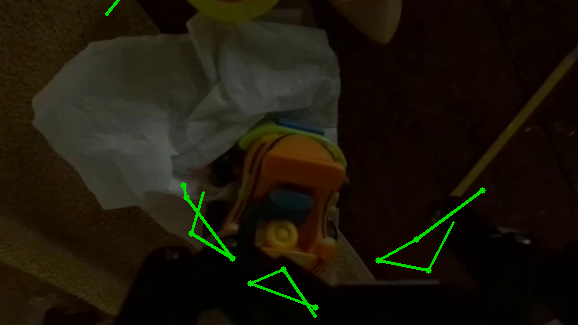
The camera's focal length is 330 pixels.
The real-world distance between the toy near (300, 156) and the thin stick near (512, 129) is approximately 7.1 inches.
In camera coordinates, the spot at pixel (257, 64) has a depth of 7.9 inches.
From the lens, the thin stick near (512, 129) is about 10.0 inches away.
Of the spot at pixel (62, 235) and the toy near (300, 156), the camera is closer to the toy near (300, 156).
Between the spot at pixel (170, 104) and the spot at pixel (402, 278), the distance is 9.8 inches.
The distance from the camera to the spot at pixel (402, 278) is 12.0 inches.
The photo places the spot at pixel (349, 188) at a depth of 10.0 inches.
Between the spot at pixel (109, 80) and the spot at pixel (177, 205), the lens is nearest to the spot at pixel (109, 80).
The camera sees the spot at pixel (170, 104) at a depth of 8.0 inches.
